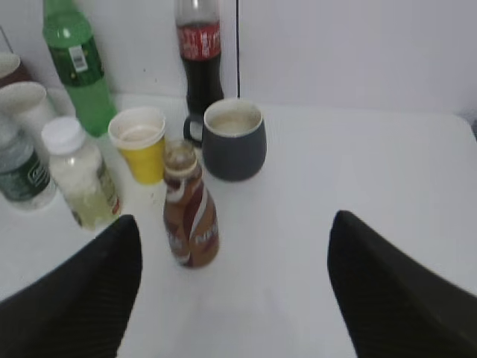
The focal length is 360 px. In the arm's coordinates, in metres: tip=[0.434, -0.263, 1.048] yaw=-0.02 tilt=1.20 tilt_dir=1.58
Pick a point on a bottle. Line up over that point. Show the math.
Bottle: pixel (67, 29)
Where the gripper would land: below the image
Error right in the image ≈ -0.211 m
Error up in the image ≈ 0.380 m
Image right, in the arm's axes = (cos(yaw), sin(yaw)) = (cos(-0.02), sin(-0.02)) = (1.000, -0.020)
Image up, in the arm's axes = (-sin(yaw), cos(yaw)) = (0.020, 1.000)
Move = error right × image right + error up × image up = -0.211 × (1.000, -0.020) + 0.380 × (0.020, 1.000) = (-0.203, 0.384) m
Goal = tip + move = (0.434, -0.263) + (-0.203, 0.384) = (0.231, 0.121) m
Distance to move = √((-0.203)² + 0.384²) = 0.434 m
Lined up before moving (within 0.02 m)? 0.434 ≥ 0.02, so no
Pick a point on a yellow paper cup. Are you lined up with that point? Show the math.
Yellow paper cup: pixel (136, 130)
Where the gripper would land: below the image
Error right in the image ≈ -0.138 m
Error up in the image ≈ 0.305 m
Image right, in the arm's axes = (cos(yaw), sin(yaw)) = (cos(-0.02), sin(-0.02)) = (1.000, -0.020)
Image up, in the arm's axes = (-sin(yaw), cos(yaw)) = (0.020, 1.000)
Move = error right × image right + error up × image up = -0.138 × (1.000, -0.020) + 0.305 × (0.020, 1.000) = (-0.132, 0.308) m
Goal = tip + move = (0.434, -0.263) + (-0.132, 0.308) = (0.302, 0.045) m
Distance to move = √((-0.132)² + 0.308²) = 0.335 m
Lined up (within 0.02 m)? 0.335 ≥ 0.02, so no
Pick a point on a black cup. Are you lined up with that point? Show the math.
Black cup: pixel (234, 137)
Where the gripper would land: below the image
Error right in the image ≈ -0.008 m
Error up in the image ≈ 0.264 m
Image right, in the arm's axes = (cos(yaw), sin(yaw)) = (cos(-0.02), sin(-0.02)) = (1.000, -0.020)
Image up, in the arm's axes = (-sin(yaw), cos(yaw)) = (0.020, 1.000)
Move = error right × image right + error up × image up = -0.008 × (1.000, -0.020) + 0.264 × (0.020, 1.000) = (-0.003, 0.264) m
Goal = tip + move = (0.434, -0.263) + (-0.003, 0.264) = (0.431, 0.001) m
Distance to move = √((-0.003)² + 0.264²) = 0.264 m
Lined up (within 0.02 m)? 0.264 ≥ 0.02, so no
